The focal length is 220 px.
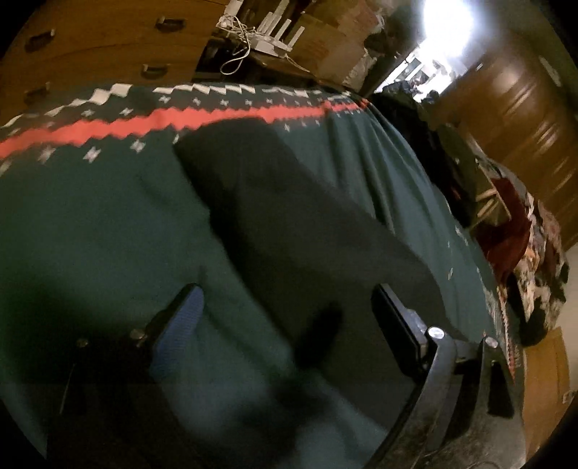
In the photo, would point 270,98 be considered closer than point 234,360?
No

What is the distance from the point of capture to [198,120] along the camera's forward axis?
16.0 centimetres

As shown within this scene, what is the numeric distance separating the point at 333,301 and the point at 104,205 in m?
0.14

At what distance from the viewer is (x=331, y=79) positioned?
117.3 centimetres

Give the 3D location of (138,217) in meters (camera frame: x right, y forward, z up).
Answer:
(-0.077, 0.098, 0.007)

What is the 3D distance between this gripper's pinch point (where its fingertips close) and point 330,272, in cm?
2.9

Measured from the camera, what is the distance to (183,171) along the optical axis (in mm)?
131

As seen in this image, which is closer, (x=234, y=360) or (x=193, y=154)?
(x=234, y=360)

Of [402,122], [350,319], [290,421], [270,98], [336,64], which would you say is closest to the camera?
[290,421]

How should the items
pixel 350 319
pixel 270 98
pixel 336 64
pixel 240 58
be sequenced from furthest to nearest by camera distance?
pixel 336 64 → pixel 240 58 → pixel 270 98 → pixel 350 319

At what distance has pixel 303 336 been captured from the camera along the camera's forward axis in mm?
118

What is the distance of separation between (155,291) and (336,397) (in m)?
0.12

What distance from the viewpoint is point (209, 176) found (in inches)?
5.19

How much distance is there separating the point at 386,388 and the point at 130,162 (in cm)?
21.9

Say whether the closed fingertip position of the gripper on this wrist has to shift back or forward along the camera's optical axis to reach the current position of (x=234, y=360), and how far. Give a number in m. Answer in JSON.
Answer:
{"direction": "back", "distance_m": 0.037}

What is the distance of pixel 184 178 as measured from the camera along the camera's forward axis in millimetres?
129

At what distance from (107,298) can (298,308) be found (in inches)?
4.01

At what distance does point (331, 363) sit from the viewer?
0.11m

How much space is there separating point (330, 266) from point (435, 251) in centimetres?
23.9

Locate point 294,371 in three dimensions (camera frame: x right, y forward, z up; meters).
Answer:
(0.005, 0.105, -0.079)

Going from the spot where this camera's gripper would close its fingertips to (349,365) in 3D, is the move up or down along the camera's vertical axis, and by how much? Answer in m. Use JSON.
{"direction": "down", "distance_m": 0.048}

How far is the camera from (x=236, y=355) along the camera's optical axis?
0.10m

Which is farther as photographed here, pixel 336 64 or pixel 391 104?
pixel 336 64

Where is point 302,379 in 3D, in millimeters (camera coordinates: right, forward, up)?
(9, 104, -84)

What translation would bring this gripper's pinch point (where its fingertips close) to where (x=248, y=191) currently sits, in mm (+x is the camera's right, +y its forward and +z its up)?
(-23, 6, 59)

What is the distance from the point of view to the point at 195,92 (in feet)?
0.58

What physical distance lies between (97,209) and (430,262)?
338 millimetres
